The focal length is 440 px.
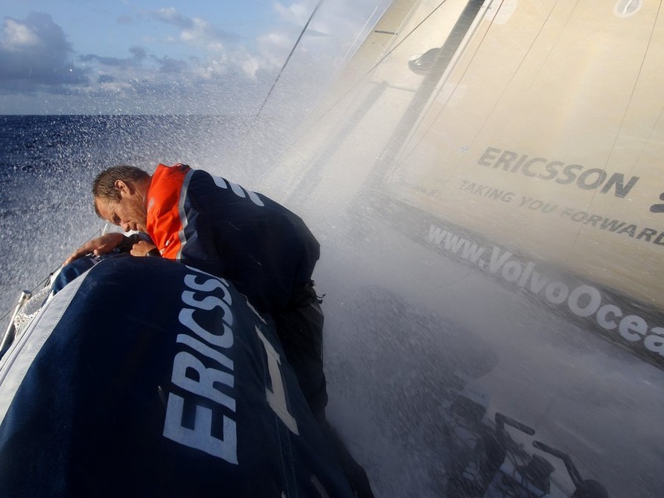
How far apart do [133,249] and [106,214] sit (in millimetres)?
329

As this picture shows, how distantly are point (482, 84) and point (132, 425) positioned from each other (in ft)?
11.2

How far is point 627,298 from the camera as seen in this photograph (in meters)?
2.29

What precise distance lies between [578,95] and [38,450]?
10.2 ft

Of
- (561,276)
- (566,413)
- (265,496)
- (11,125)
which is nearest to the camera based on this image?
(265,496)

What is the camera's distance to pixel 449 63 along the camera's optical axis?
3.76 metres

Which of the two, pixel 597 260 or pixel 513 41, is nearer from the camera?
pixel 597 260

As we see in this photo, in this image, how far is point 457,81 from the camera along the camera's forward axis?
363 centimetres

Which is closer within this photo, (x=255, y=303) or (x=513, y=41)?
(x=255, y=303)

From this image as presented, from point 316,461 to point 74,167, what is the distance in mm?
11772

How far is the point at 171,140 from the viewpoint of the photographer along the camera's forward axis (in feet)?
34.6

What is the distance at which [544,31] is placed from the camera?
3061 mm

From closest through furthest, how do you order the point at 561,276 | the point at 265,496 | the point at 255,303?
1. the point at 265,496
2. the point at 255,303
3. the point at 561,276

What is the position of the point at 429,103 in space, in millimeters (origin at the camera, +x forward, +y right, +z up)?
(3836, 845, 1259)

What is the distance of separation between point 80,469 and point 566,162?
110 inches

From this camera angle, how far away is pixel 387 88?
4.69 metres

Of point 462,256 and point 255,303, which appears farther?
point 462,256

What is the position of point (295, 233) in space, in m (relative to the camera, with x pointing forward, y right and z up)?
(1.58, -0.13, 0.06)

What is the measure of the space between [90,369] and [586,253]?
2.53 meters

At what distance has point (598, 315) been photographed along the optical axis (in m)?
2.32

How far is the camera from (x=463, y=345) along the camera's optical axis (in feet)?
8.14

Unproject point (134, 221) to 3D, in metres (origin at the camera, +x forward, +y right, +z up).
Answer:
(1.99, -0.88, 0.12)

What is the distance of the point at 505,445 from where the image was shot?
1.84 metres
